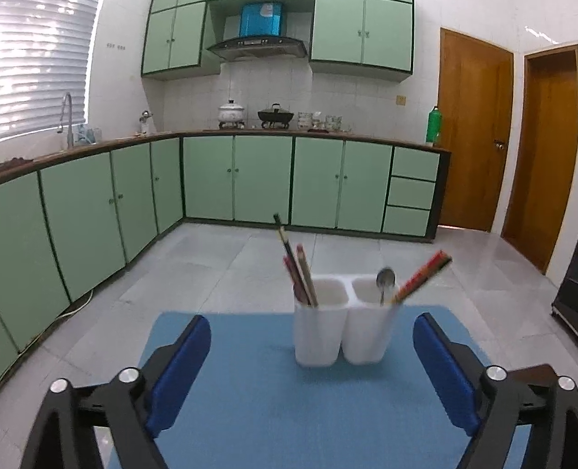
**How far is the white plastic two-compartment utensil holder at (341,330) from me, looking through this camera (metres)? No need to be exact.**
The camera is 0.36 metres from the white plastic two-compartment utensil holder at (341,330).

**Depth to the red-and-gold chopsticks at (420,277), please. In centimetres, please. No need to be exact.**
It's about 31 centimetres away.

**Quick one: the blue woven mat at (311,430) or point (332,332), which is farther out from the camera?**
Point (332,332) is deeper.

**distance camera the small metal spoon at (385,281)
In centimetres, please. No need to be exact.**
About 39 centimetres.

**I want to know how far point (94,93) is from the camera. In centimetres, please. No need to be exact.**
Point (94,93) sits about 154 centimetres away.

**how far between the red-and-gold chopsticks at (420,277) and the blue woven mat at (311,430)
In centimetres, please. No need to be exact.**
Straight line: 23 centimetres.

